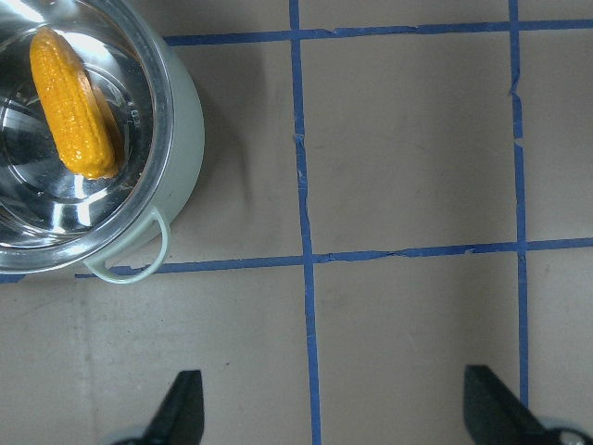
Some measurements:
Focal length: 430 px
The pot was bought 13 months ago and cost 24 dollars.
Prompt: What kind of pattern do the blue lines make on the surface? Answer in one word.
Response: Grid

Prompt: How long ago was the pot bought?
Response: 13 months ago

Prompt: how far away is the point at (3, 53) from the camera in this shot
Use cm. No need to be exact. Don't use digits.
Response: thirty-nine centimetres

Prompt: What's the camera-distance offset of the point at (462, 169) beyond the corn near (74, 107), in cm? No need to be exact. Don't use digits.
Response: nine centimetres

Prompt: How far does the camera sit from the point at (514, 203), in cm? No need to be exact. Don't use digits.
Response: forty-seven centimetres

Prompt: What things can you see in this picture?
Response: Pot, toy corn, blue lines, gripper fingers

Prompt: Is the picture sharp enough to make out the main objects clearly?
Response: Yes, the main objects are clear and easy to make out.

Prompt: How far is the point at (375, 152) from me, looking through this camera, in cm? No need to be exact. Don't use digits.
Response: forty-six centimetres

